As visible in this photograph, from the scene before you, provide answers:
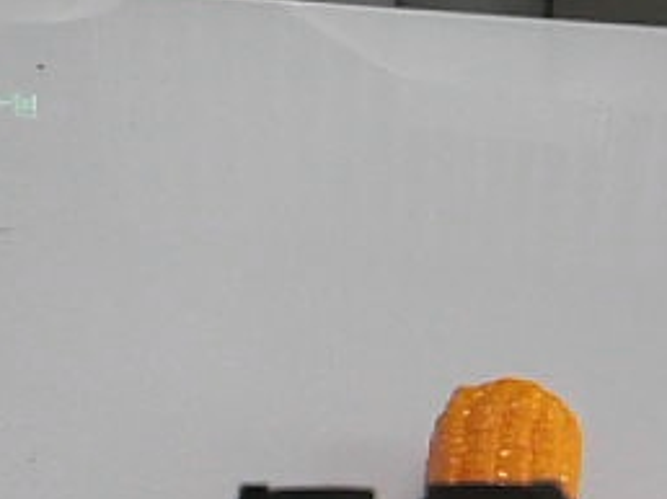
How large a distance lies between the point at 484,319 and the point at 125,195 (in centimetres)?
19.7

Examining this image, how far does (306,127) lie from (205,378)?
0.250m

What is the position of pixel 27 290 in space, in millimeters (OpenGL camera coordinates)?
(-125, -17, -527)

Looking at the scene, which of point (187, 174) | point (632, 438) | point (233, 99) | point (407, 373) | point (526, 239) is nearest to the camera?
point (632, 438)

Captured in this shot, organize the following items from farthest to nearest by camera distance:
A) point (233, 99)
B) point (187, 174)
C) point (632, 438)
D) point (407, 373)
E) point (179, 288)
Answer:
point (233, 99) → point (187, 174) → point (179, 288) → point (407, 373) → point (632, 438)

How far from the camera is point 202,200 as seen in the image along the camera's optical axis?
0.609 metres

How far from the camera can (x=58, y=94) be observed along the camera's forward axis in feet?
2.395

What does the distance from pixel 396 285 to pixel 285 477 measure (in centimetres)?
13.8

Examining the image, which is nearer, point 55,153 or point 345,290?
point 345,290

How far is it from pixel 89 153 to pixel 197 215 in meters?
0.091

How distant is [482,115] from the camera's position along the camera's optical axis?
2.357 feet

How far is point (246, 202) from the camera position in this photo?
0.607 meters

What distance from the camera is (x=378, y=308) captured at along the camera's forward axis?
0.520 meters

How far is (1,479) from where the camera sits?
419 mm

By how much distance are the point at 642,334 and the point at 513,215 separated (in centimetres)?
11.5

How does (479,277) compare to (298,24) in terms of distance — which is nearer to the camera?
(479,277)

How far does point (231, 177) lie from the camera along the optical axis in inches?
24.96

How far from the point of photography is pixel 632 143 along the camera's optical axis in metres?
0.684

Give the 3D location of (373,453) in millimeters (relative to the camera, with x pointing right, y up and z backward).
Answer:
(14, -69, -433)

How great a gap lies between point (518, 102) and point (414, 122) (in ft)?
0.237

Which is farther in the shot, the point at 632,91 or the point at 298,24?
the point at 298,24

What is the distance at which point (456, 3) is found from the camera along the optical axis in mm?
1045

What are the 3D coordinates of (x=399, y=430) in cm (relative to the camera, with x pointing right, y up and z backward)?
(2.3, -6.3, -44.5)
